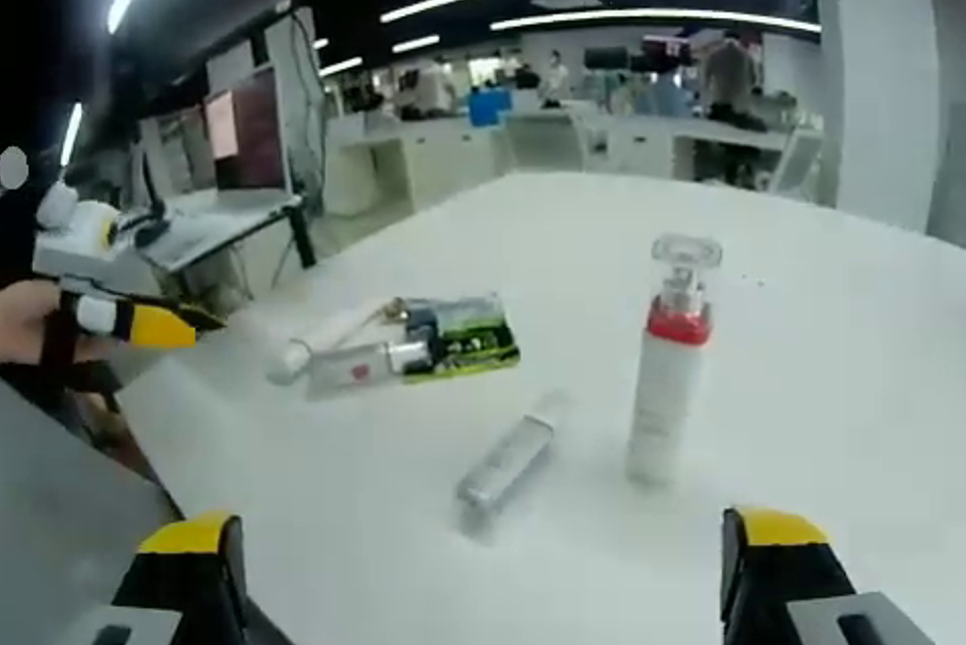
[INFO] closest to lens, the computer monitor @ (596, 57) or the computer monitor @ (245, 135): The computer monitor @ (245, 135).
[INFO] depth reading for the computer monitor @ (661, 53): 397.8 cm.
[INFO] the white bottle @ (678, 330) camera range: 21.7 cm.
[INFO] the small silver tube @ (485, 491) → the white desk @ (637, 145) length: 235.5 cm.
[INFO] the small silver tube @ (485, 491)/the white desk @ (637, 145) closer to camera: The small silver tube.
